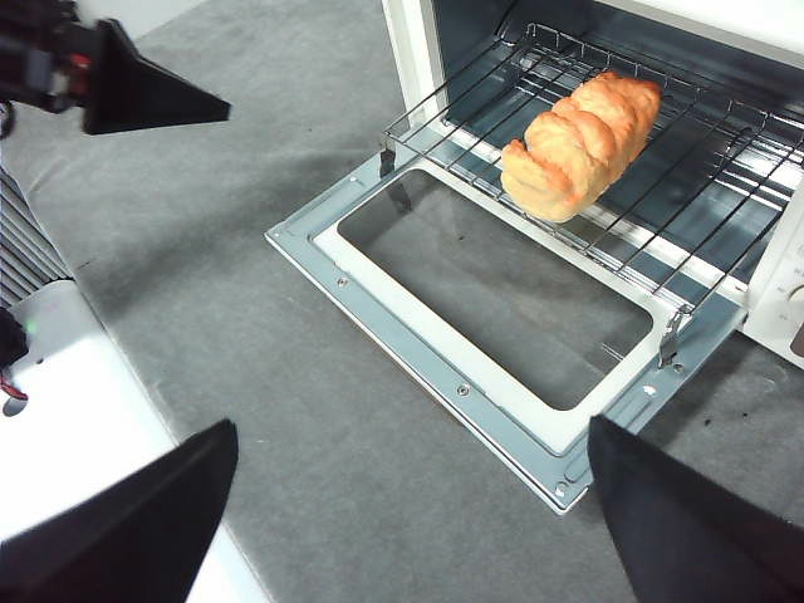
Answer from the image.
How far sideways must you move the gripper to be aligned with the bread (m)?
Right by 0.094 metres
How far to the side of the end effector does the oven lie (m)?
Right by 0.086 metres
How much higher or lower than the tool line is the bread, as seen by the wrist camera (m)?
Up by 0.037 metres
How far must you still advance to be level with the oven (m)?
0.261 metres
